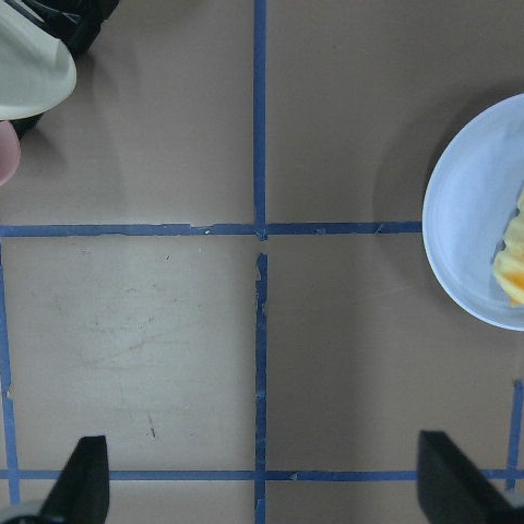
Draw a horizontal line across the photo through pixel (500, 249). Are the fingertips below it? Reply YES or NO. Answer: YES.
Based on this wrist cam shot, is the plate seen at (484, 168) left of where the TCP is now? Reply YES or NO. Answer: NO.
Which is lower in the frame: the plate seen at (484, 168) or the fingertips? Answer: The fingertips.
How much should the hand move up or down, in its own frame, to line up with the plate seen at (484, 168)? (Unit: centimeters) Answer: Up 10.8 centimeters.
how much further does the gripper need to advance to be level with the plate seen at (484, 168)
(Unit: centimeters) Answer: 29.3 centimeters.
